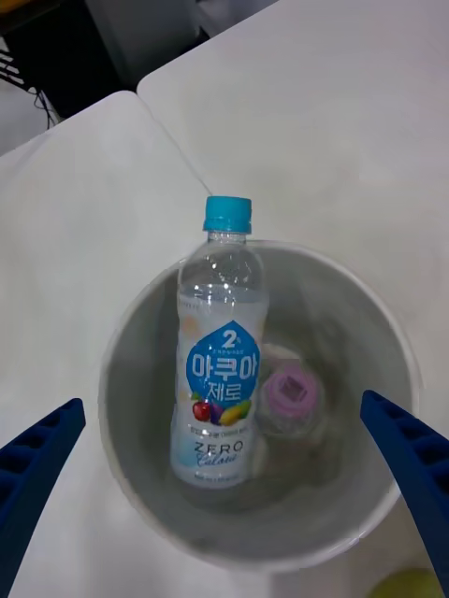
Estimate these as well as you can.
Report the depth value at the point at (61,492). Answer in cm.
~44.7 centimeters
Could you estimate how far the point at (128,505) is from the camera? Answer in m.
~0.435 meters
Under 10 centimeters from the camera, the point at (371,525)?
nope
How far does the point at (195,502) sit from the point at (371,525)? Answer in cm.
~13.2 centimeters
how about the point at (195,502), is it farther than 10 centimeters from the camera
yep
